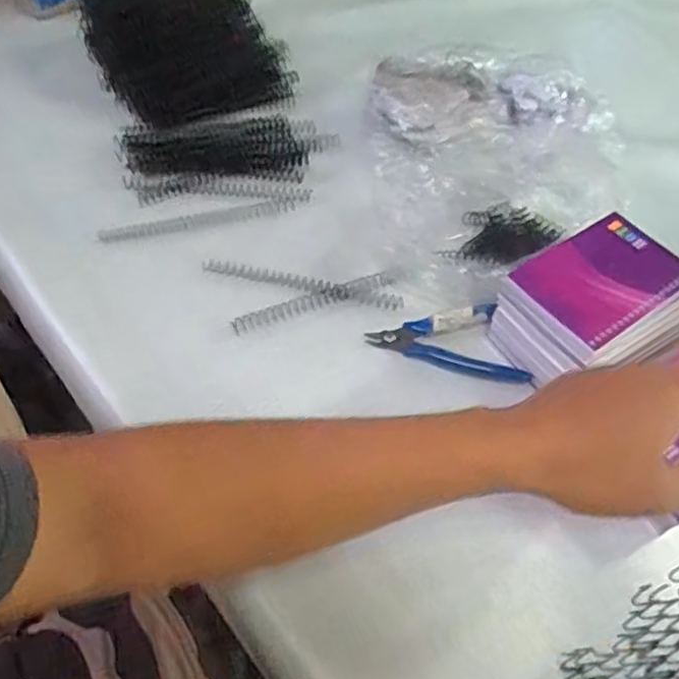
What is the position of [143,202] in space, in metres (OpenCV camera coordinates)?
(-0.171, -0.120, 0.555)

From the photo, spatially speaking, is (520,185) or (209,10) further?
(209,10)

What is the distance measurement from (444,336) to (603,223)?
0.153 metres

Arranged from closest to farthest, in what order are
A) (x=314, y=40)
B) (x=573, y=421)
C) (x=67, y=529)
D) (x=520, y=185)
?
(x=67, y=529), (x=573, y=421), (x=520, y=185), (x=314, y=40)

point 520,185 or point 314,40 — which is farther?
point 314,40

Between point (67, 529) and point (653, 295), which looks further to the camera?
point (653, 295)

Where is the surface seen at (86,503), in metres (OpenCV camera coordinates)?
(-0.109, 0.070, 0.281)

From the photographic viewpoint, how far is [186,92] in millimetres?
639

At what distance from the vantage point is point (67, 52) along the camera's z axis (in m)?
0.679

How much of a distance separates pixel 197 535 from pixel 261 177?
0.364 metres

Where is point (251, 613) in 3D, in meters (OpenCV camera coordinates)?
(-0.050, 0.154, 0.376)

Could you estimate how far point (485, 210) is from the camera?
57.1 centimetres

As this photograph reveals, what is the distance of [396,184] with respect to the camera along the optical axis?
0.552 meters

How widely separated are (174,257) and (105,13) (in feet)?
1.035

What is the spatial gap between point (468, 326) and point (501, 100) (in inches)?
8.85

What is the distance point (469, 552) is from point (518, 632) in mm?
48

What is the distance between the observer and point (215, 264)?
51.4 cm

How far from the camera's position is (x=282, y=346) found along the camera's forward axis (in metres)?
0.479

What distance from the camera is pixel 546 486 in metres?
0.320

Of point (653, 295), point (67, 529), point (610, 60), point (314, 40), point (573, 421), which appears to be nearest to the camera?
point (67, 529)

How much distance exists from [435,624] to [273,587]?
0.093m

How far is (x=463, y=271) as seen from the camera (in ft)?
1.727

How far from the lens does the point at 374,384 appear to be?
18.30 inches
